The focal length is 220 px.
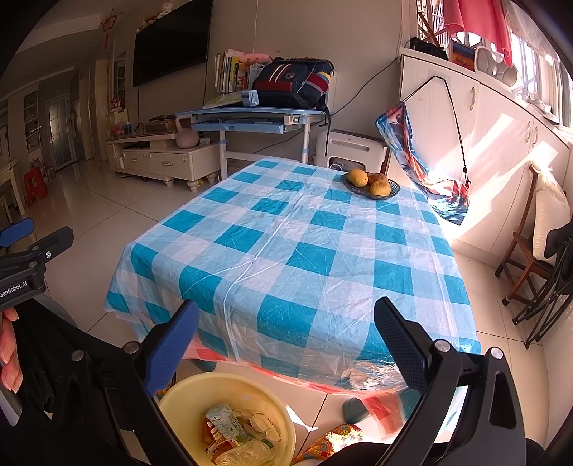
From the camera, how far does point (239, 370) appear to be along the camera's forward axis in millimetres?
530

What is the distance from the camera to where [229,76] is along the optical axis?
108.2 cm

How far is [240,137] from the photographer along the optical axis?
4.828 feet

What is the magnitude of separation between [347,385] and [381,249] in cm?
20.3

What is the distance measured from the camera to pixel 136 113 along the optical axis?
1818 mm

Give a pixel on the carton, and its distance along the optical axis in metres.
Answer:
(225, 422), 0.317 metres

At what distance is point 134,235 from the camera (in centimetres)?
101.9

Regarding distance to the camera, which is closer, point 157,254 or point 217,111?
point 157,254

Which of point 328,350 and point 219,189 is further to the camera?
point 219,189

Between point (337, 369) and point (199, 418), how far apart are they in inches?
13.94

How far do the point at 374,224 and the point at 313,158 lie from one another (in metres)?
0.909

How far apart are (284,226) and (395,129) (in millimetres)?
845

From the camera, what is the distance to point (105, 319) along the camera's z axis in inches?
22.77

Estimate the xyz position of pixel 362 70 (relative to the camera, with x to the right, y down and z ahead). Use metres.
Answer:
(0.438, -0.972, 0.930)

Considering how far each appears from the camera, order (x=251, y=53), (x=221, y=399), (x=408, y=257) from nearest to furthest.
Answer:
(x=408, y=257) < (x=221, y=399) < (x=251, y=53)

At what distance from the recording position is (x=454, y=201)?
84.3cm

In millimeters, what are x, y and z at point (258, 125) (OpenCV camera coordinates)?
(-130, -522, 906)

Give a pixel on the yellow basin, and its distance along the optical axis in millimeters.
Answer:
(187, 394), 281 millimeters

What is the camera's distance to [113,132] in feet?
5.520
